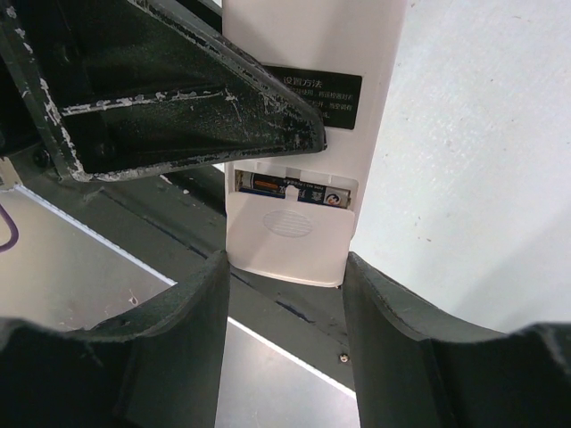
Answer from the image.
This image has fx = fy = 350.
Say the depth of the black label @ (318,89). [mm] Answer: 110 millimetres.
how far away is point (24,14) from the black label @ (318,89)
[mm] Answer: 86 millimetres.
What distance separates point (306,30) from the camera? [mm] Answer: 102 millimetres.
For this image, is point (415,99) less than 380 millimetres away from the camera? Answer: Yes.
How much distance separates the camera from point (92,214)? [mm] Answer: 403 millimetres.
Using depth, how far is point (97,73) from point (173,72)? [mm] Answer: 25 millimetres.
